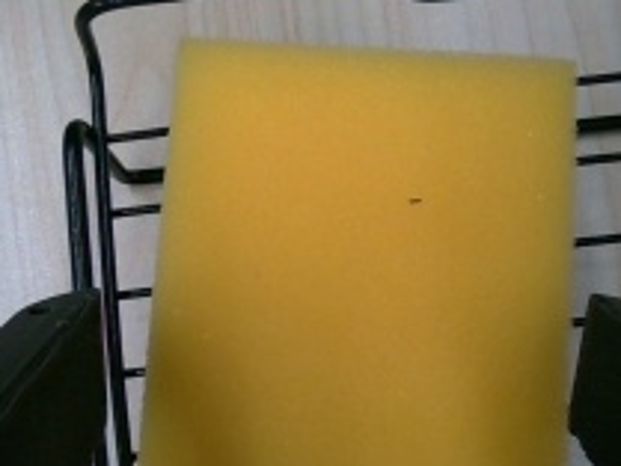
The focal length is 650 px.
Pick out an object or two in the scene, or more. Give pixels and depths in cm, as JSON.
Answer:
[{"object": "sponge", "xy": [361, 339], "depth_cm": 10.4}]

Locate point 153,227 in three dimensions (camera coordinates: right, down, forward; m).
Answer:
(-0.043, -0.001, 0.175)

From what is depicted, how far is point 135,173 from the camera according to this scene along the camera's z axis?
0.175m

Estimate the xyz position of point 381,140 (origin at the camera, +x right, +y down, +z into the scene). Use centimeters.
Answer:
(1.2, -1.5, 11.0)

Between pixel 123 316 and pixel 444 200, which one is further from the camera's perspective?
pixel 123 316

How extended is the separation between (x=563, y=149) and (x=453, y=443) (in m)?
0.052

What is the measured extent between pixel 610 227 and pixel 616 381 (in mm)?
104

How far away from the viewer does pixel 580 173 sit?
180mm

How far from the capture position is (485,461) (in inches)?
3.98

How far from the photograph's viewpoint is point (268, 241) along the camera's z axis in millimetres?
107

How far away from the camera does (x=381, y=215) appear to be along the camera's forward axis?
0.108m

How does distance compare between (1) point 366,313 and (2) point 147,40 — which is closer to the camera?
(1) point 366,313

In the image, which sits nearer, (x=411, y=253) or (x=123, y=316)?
(x=411, y=253)

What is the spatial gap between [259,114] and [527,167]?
45 mm

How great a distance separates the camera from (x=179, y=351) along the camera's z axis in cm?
10.3

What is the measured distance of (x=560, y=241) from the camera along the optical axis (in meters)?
0.108

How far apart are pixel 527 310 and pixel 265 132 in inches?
2.05

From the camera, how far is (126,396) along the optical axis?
164mm
